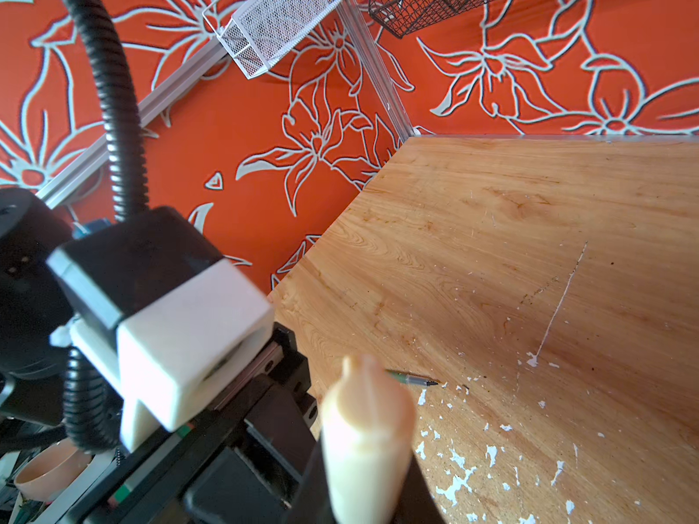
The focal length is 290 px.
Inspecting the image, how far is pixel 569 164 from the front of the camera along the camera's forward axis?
0.466m

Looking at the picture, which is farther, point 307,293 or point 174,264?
point 307,293

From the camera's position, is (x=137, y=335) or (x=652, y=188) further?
(x=652, y=188)

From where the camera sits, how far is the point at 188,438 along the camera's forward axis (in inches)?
4.87

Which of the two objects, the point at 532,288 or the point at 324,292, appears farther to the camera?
the point at 324,292

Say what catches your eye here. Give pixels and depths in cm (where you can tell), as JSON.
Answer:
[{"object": "thin green pen", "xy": [410, 377], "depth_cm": 40.4}, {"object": "white paint flecks", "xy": [456, 480], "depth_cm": 31.5}, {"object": "stubby round-ended tan cap", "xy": [368, 431]}]

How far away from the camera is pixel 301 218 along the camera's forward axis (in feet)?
2.609

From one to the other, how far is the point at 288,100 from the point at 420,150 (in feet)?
1.127

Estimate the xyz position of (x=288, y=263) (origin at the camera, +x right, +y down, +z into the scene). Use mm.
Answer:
(-166, 2, 816)

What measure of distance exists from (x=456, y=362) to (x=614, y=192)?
0.317 meters

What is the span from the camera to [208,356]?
6.8cm

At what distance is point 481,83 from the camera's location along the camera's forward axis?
1.919 feet

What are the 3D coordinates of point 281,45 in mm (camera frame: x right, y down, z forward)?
(-124, -373, 535)

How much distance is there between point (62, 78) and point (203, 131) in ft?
0.703

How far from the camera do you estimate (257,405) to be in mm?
134

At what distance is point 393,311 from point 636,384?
0.995 ft

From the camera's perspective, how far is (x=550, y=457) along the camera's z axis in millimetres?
281

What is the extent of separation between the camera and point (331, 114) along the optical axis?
753mm
